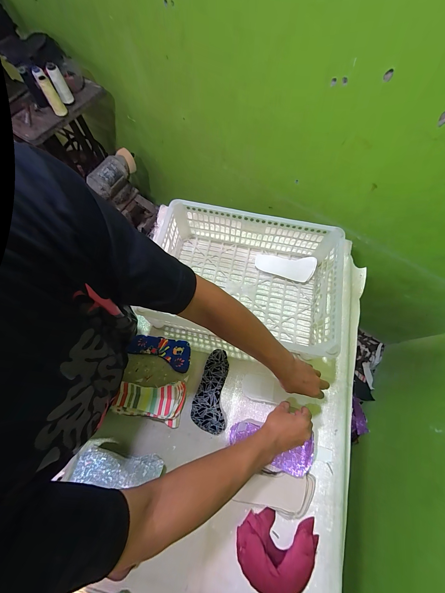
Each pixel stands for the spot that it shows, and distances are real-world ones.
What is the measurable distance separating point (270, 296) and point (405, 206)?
0.475 m

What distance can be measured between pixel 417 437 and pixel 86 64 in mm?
1992

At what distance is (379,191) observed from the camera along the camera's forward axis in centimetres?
67.4

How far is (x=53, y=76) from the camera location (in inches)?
32.61

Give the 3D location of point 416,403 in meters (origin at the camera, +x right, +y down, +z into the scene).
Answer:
(0.785, 0.433, 0.915)

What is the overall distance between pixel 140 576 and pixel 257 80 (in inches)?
48.28

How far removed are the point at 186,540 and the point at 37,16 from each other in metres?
1.808

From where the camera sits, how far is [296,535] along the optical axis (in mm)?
463

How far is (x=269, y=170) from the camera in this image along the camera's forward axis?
84.5 cm

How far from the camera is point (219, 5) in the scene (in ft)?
1.882

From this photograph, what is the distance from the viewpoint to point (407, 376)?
1.046 meters

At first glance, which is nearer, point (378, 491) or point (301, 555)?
point (301, 555)

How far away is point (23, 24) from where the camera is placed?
0.978 meters

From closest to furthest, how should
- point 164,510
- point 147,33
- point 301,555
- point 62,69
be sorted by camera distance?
point 164,510
point 301,555
point 147,33
point 62,69

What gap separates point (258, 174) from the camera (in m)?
0.887

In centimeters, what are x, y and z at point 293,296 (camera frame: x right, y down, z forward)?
(20.3, -0.1, 64.6)

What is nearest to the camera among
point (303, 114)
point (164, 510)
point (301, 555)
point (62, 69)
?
point (164, 510)

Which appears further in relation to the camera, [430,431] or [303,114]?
[430,431]

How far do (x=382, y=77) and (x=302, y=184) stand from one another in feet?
1.110

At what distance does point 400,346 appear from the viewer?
1.183 metres

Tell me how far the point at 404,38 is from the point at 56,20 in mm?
1225

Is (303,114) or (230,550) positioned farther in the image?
(303,114)

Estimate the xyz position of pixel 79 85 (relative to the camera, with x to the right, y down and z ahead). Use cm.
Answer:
(-59.3, -87.8, 94.3)
